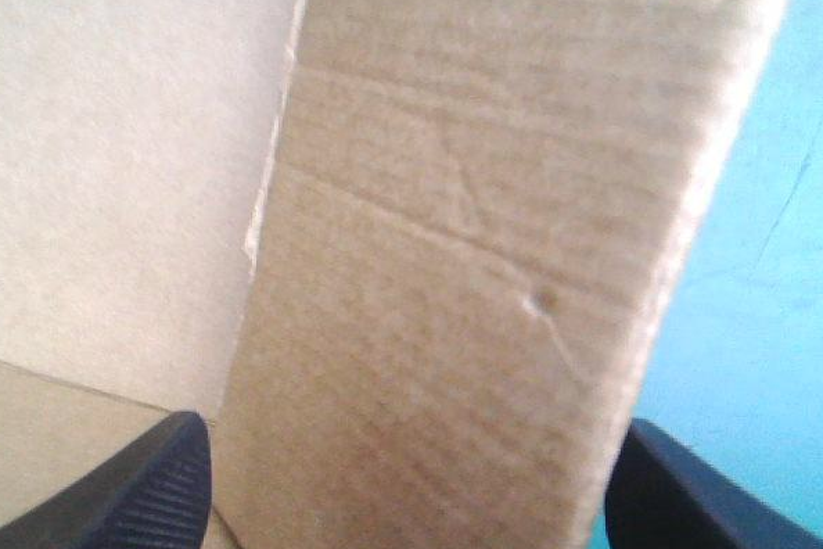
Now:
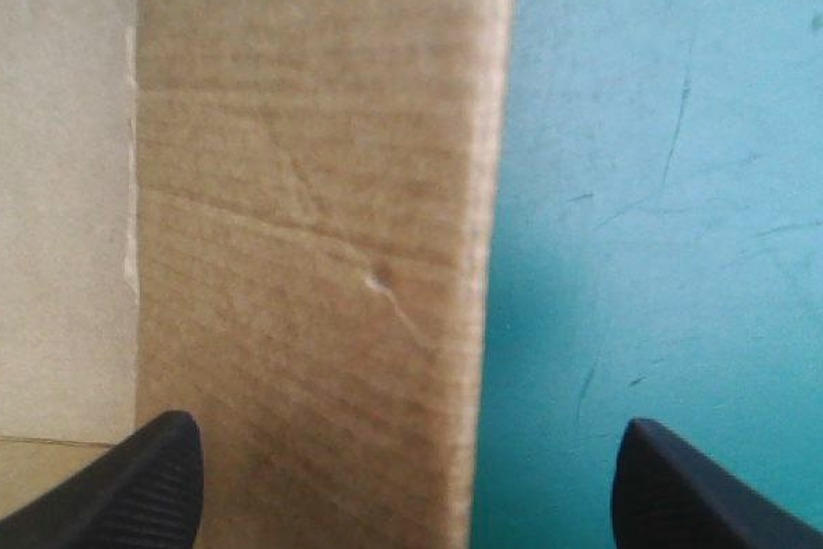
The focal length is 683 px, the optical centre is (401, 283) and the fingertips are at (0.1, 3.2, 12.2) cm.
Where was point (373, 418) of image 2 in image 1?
[503, 436]
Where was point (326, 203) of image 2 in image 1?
[493, 218]
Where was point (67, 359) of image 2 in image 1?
[151, 315]
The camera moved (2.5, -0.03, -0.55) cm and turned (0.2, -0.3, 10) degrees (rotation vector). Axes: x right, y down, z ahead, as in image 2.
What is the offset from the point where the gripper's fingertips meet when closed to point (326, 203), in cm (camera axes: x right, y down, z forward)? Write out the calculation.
Same point in image 1: (493, 218)
Lens distortion: small
Corrected for the turn = (493, 218) rotated by (-0.2, 0.3, -10) degrees = (484, 205)
Parallax in x = 484 - 326 = 158 px
Pixels from centre = 484 - 401 = 83 px
Depth = (focal length * move right - pixels from centre * move ahead) / parallax = (683 * 2.5 - 83 * (-0.55)) / 158 = (1707.5 - (-45.65)) / 158 = 1753.15 / 158 = 11.1 cm
Right of the camera = (x - centre x) * depth / focal length = (326 - 401) * 11.1 / 683 = -1.2 cm
Down from the camera = (y - centre y) * depth / focal length = (203 - 283) * 11.1 / 683 = -1.3 cm
From the fingertips = (right, down, depth) - fingertips = (-1.2, -1.3, 11.1) - (0.1, 3.2, 12.2) = (-1.3, -4.5, -1.1) cm
Would closing now pinch that exact spot? no
